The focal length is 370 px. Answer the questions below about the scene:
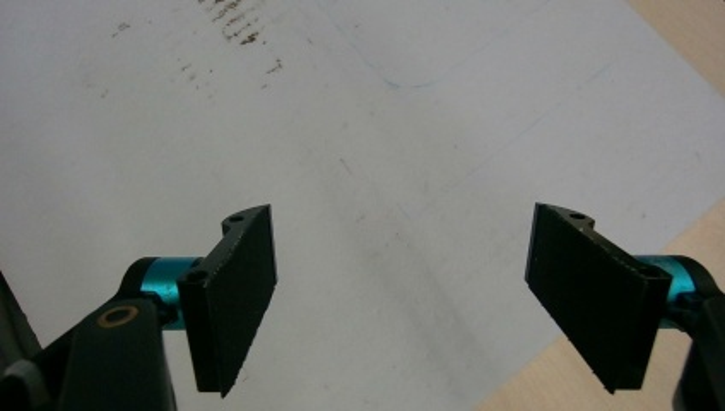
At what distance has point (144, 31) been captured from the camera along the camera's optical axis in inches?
11.65

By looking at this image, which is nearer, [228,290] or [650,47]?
[228,290]

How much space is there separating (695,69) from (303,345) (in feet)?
1.182

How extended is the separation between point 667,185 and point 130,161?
0.396 meters

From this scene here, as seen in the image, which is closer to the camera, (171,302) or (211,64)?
(171,302)

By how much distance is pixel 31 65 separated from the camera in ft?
0.955

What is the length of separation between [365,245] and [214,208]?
11.2 cm

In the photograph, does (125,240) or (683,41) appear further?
(683,41)

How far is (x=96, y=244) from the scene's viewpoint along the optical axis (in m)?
0.263

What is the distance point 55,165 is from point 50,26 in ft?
0.389

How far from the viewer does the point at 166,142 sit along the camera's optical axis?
277 mm

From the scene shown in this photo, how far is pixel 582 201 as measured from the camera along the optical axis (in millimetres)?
267

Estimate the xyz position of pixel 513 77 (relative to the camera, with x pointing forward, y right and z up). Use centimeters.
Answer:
(28.6, 11.8, 9.9)

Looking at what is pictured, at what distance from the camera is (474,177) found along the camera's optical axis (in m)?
0.271

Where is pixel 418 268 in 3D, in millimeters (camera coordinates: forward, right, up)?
(258, 40, -43)

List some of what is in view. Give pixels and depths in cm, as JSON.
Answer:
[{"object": "white sheet", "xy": [359, 129], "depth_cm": 27.8}]

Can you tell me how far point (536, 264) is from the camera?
10.4 cm

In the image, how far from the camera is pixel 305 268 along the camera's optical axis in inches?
10.18
